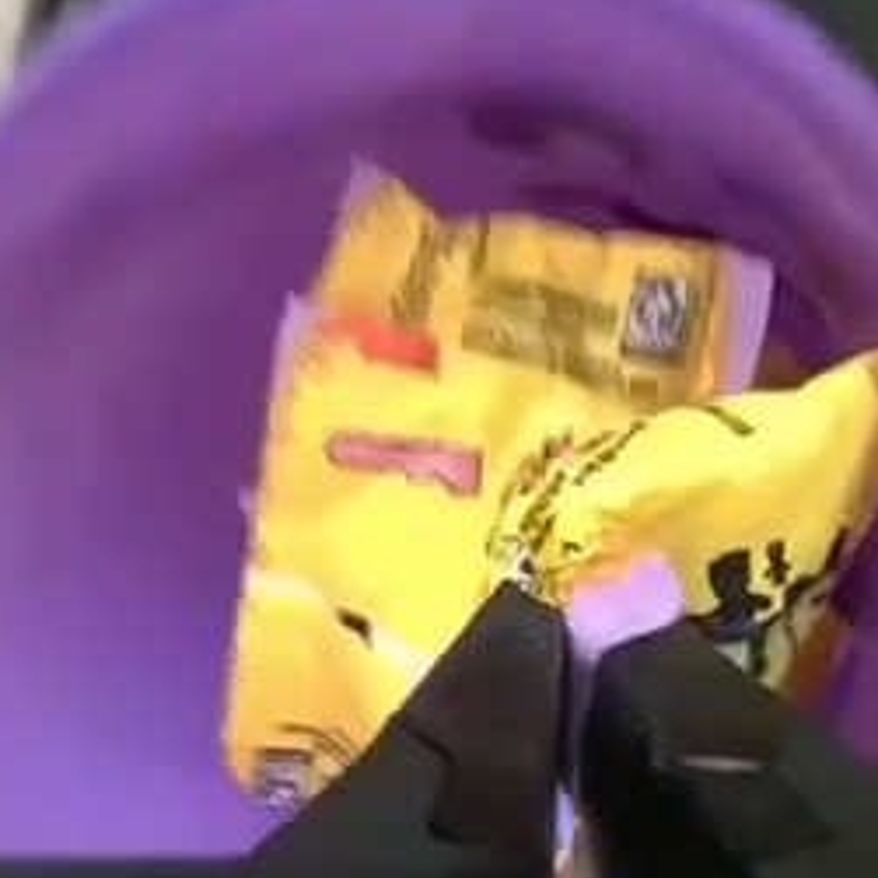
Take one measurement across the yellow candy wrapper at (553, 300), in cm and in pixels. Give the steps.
Physical span ≈ 5.9 cm
Endpoints: (334, 251), (758, 346)
Span in the image = √((758 - 334)² + (346 - 251)²) = 435 px
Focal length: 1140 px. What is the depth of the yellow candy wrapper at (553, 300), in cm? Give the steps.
Depth = focal length × physical span / span in the image = 1140 × 5.9 / 435 = 15.5 cm
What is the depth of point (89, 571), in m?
0.171
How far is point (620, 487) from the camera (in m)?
0.114
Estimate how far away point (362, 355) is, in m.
0.152
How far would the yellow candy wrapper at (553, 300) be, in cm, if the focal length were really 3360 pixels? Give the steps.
Depth = focal length × physical span / span in the image = 3360 × 5.9 / 435 = 45.6 cm
